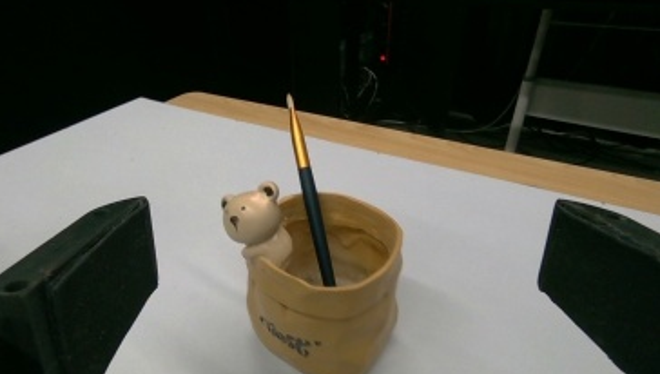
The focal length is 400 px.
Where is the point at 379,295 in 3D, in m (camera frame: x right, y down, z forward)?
(0.022, 0.049, 0.178)

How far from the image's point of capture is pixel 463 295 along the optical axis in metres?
0.26

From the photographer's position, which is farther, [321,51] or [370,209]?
[321,51]

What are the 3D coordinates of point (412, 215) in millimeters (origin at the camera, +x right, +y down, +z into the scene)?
(68, 23, 330)

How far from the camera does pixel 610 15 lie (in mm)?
1277

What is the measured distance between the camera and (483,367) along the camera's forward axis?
0.21m

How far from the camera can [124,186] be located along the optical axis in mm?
384

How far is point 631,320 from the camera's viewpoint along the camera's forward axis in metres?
0.07

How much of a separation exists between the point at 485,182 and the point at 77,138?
476mm

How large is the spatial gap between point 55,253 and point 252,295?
0.490 ft

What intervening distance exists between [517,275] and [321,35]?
4.409 feet

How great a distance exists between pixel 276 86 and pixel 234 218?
1433mm

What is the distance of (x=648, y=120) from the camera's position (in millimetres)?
1334

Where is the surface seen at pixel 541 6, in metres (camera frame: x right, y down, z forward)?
(0.477, -0.409, 0.920)

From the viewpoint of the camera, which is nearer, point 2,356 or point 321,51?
point 2,356

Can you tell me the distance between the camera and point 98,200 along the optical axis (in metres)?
0.36

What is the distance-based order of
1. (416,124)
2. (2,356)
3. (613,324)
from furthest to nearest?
(416,124) → (613,324) → (2,356)

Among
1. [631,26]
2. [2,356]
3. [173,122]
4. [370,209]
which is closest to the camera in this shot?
[2,356]

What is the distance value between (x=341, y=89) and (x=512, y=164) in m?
1.30

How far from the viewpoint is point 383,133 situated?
503mm

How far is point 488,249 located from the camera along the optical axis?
29.2 centimetres

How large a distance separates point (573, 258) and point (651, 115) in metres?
1.60

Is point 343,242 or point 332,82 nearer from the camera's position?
point 343,242
